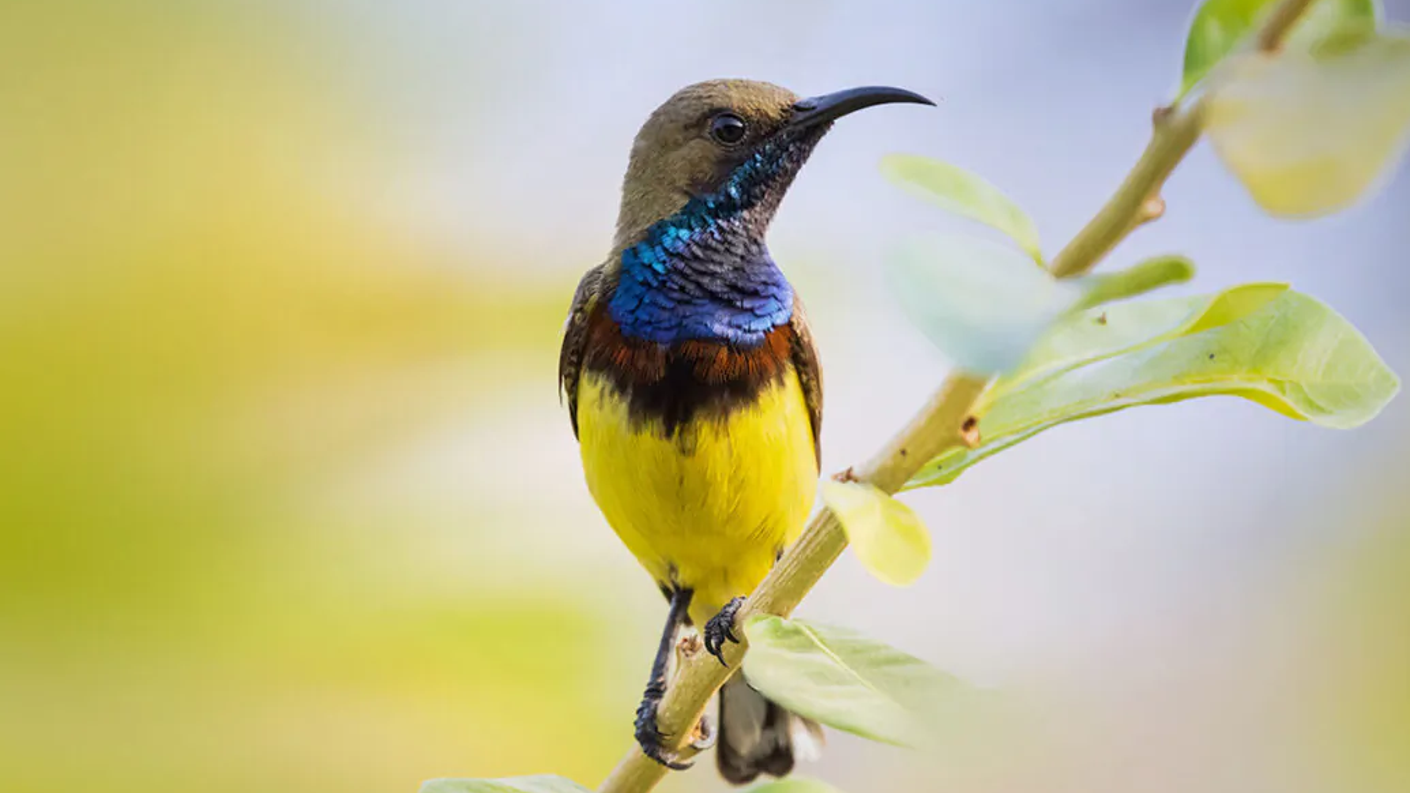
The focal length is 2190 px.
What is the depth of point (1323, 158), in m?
0.201
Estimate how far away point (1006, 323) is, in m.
0.201
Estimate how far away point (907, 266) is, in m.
0.203
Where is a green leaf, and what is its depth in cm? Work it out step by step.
Position in the image: (1188, 367)
Edge pixels: (910, 481), (1372, 348)
Size in pixels = sqrt((1372 - 910)**2 + (481 - 348)**2) = 481 px
Actual size ~ 5.0 cm
Distance from the camera = focal length * actual size / size in pixels = 2190 * 5.0 / 481 = 22.8 cm
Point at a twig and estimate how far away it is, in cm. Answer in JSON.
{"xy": [947, 402], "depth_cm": 22.1}
